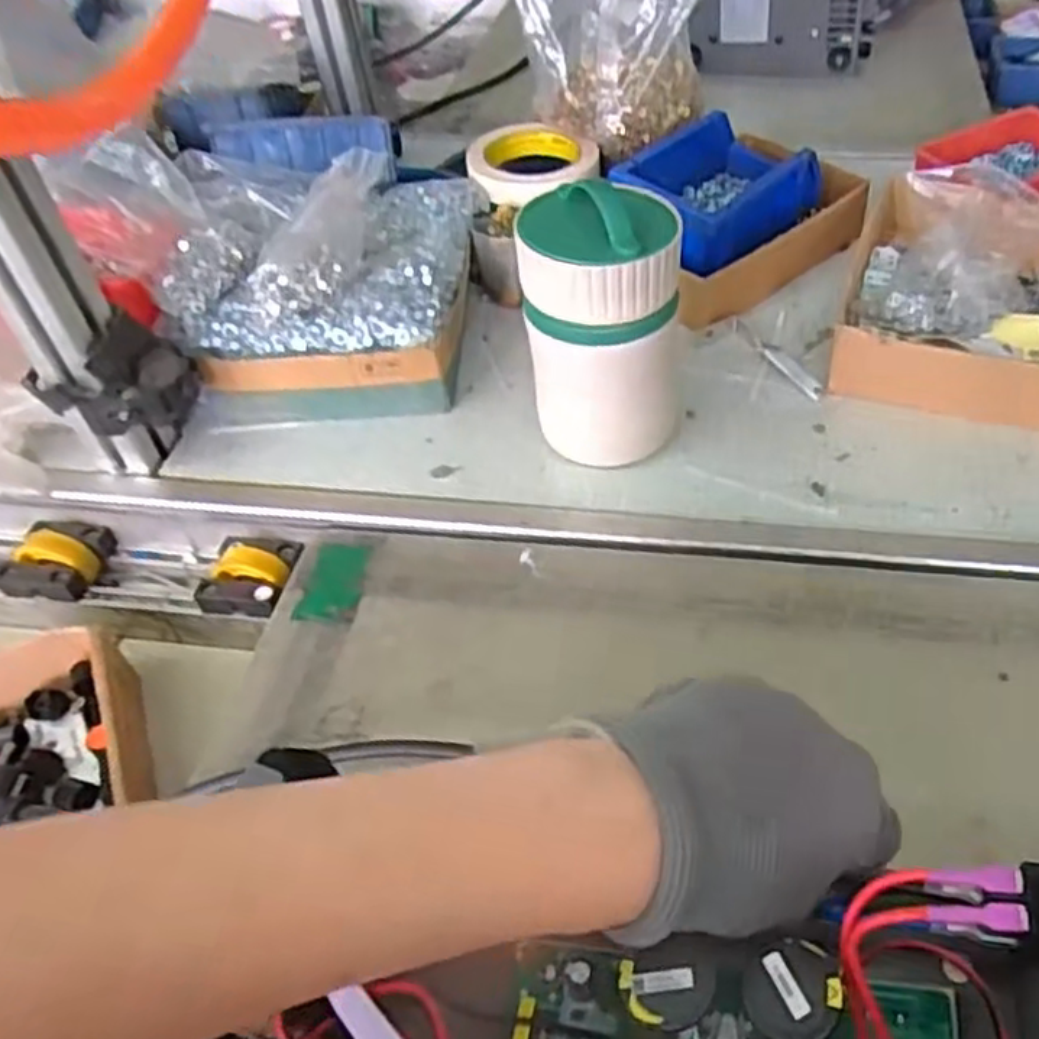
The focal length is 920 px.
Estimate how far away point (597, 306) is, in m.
0.528
